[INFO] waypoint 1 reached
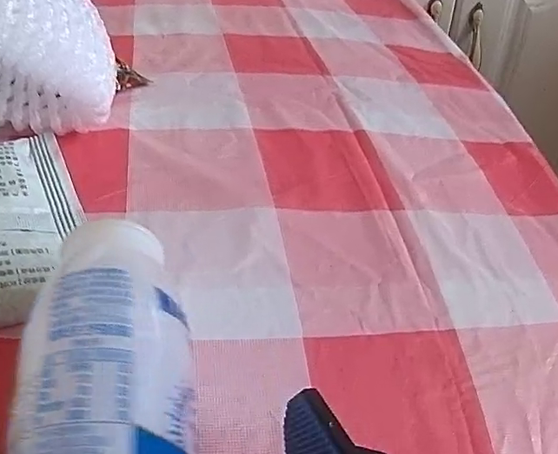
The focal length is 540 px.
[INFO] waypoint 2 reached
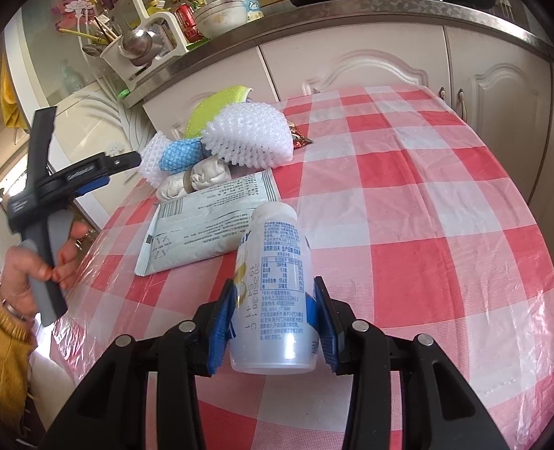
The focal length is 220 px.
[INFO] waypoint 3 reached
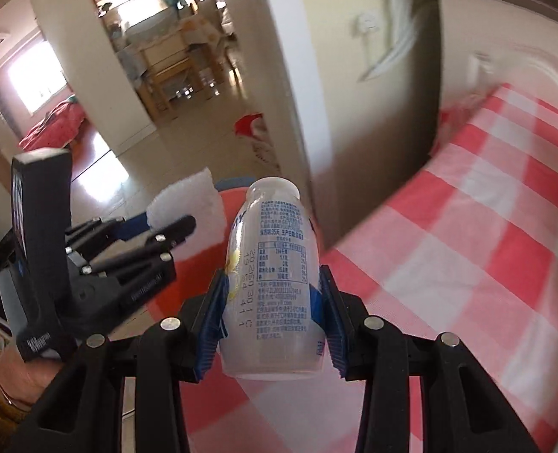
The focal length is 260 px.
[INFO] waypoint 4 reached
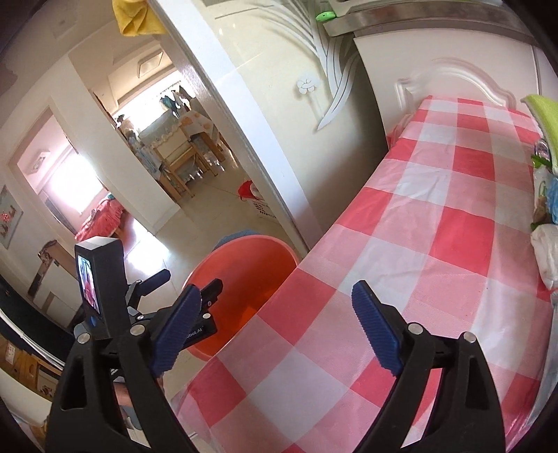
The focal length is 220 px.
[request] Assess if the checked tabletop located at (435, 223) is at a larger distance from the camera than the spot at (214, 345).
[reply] No
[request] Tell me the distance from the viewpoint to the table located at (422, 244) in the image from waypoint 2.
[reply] 122 millimetres
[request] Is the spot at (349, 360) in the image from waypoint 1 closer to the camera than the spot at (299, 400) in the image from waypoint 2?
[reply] No
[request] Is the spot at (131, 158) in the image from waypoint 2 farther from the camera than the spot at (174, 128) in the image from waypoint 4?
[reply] No
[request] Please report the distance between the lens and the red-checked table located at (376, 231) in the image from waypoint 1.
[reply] 203 millimetres
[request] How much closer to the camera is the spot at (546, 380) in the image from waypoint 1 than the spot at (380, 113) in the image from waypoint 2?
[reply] 100 millimetres
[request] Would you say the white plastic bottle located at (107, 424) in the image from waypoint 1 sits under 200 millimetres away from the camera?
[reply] Yes
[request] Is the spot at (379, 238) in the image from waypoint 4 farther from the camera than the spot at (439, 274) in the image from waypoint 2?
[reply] Yes
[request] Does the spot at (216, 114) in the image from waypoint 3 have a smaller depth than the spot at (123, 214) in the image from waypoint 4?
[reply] Yes
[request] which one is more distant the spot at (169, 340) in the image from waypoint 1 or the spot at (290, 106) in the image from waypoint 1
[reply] The spot at (290, 106) in the image from waypoint 1
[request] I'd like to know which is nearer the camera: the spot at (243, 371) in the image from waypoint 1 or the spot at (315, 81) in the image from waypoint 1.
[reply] The spot at (243, 371) in the image from waypoint 1
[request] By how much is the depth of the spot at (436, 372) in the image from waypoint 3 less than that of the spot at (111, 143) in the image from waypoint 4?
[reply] 1402 millimetres
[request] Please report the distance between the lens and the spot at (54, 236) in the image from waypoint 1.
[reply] 171 millimetres
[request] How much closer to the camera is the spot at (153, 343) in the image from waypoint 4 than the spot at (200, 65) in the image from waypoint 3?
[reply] 1916 millimetres
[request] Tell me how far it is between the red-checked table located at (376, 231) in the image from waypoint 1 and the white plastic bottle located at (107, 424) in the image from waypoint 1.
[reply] 137 millimetres
